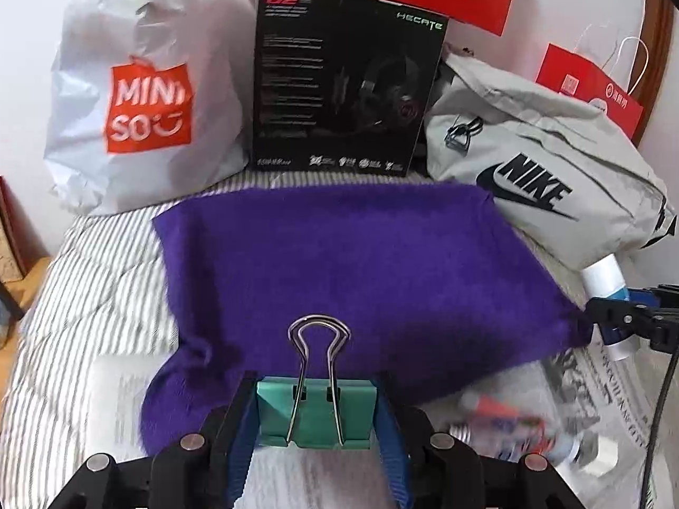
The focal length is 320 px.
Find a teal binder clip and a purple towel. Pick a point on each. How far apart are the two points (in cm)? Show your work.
Teal binder clip: at (313, 413), depth ~ 10.7 cm
Purple towel: at (445, 301), depth ~ 27.0 cm
Gap in the image plane ~ 12.1 cm
Depth gap = 27.0 - 10.7 = 16.3 cm
Straight-line distance = sqrt(gap in the image plane**2 + depth gap**2) = sqrt(12.1**2 + 16.3**2) = 20.3 cm
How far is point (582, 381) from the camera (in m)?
0.229
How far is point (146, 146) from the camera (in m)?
0.248
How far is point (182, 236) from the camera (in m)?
0.249
